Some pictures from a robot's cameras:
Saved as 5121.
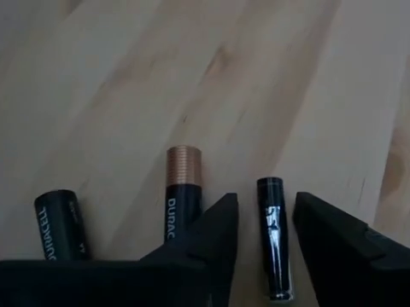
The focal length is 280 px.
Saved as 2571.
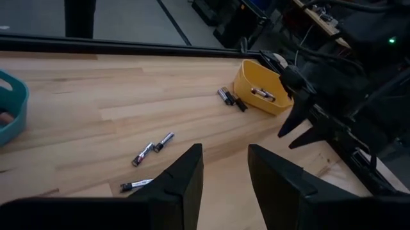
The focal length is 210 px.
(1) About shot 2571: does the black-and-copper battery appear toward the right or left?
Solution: left
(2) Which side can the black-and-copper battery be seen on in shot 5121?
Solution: right
